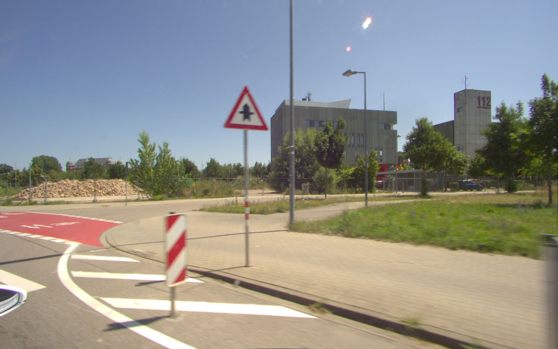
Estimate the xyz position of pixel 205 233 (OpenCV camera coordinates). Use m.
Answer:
(-2.18, 1.52, 8.37)

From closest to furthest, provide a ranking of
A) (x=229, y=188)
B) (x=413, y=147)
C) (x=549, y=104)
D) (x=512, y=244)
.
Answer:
(x=512, y=244), (x=549, y=104), (x=413, y=147), (x=229, y=188)

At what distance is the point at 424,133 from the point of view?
26788 millimetres

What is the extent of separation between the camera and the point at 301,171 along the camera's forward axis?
37686mm

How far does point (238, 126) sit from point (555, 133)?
19.0m

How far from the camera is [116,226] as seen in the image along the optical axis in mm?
10775

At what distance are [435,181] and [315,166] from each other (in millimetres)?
22193

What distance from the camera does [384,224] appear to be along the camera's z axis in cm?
818

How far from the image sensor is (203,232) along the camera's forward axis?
845 cm

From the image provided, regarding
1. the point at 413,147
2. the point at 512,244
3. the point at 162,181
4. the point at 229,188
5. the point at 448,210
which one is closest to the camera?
the point at 512,244

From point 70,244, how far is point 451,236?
380 inches

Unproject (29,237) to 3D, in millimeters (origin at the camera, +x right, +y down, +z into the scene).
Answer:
(-7387, 1636, 8449)

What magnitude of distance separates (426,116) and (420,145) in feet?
9.03

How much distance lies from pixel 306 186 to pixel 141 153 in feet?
61.2

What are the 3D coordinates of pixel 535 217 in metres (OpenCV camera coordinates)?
(9.29, 1.31, 10.35)

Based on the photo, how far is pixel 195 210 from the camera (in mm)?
17355

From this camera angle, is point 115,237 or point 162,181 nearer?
point 115,237

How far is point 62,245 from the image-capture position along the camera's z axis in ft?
23.5

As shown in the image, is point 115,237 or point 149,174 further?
point 149,174

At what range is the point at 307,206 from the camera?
17120 millimetres

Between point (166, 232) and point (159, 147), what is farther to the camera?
point (159, 147)

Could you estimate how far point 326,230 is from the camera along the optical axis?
802cm

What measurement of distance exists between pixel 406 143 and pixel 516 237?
2152cm
